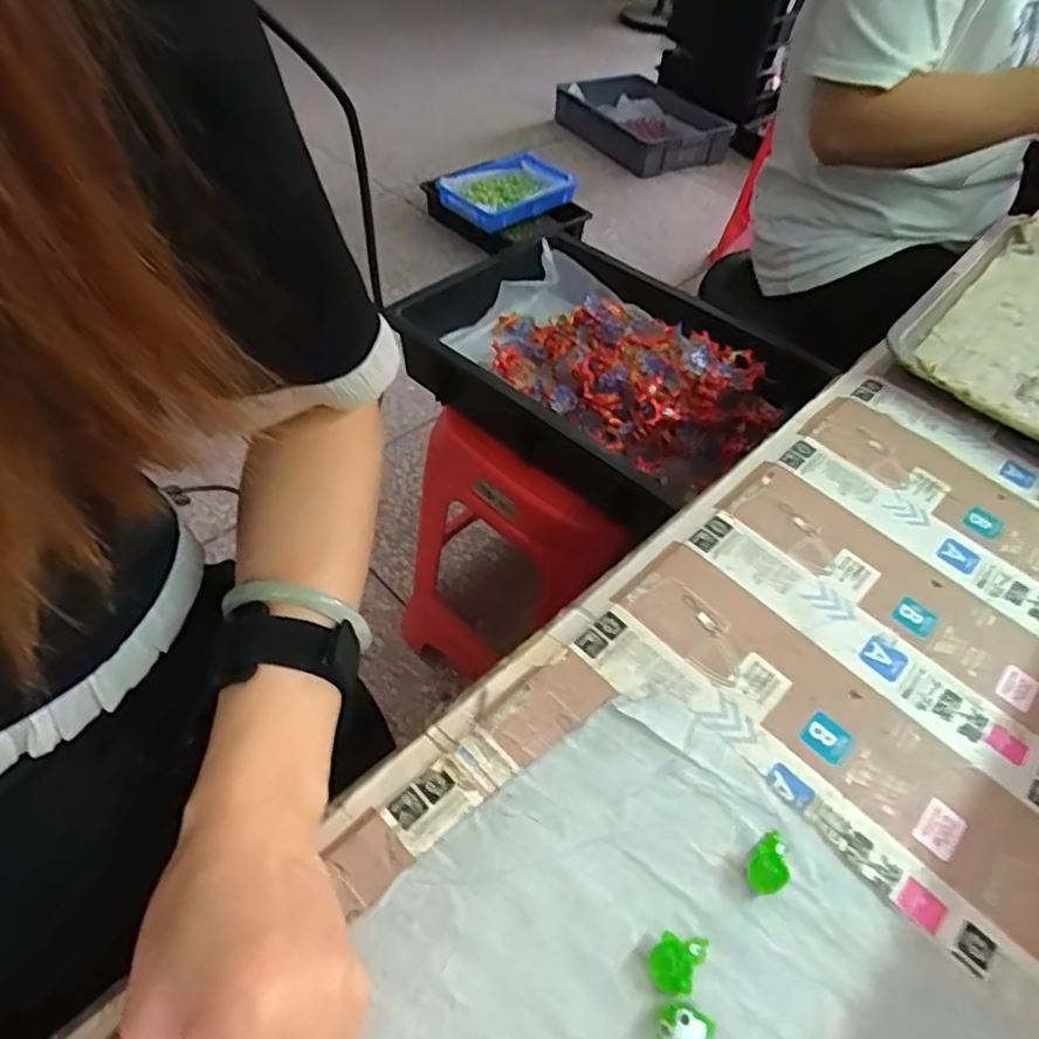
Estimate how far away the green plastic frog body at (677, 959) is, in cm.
24.7
